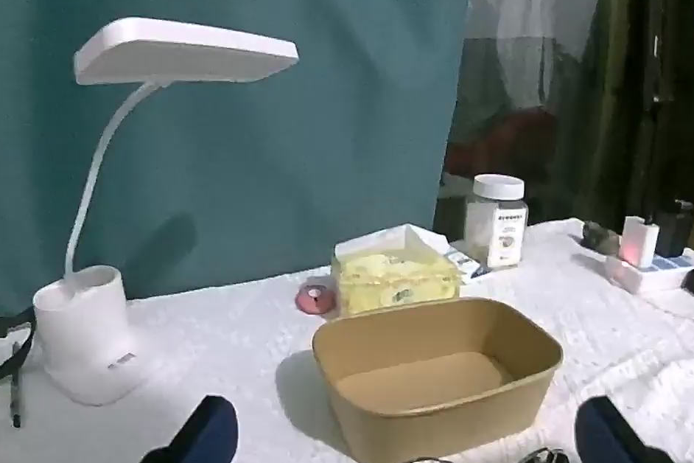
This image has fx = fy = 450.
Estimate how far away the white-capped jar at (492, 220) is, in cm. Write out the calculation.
Real size ≈ 8.0 cm
Edges: (465, 219), (526, 223)
Apparent size = √((526 - 465)² + (223 - 219)²) = 61 px
Depth = focal length × real size / apparent size = 450 × 8.0 / 61 = 59.0 cm
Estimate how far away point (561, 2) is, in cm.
128.1
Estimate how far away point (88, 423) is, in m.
0.263
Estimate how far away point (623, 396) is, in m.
0.341
